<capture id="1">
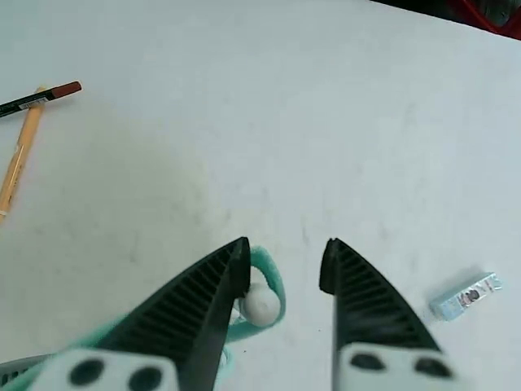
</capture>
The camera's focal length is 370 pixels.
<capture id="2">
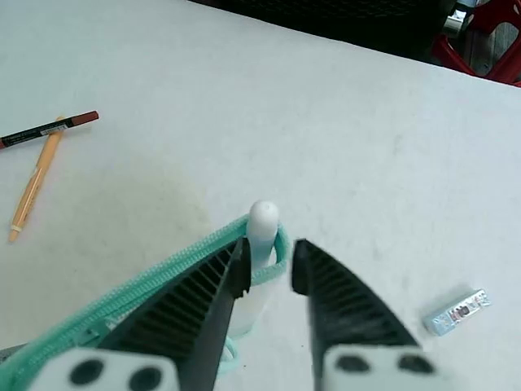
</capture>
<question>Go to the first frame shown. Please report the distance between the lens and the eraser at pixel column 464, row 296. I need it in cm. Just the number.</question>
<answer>32.4</answer>
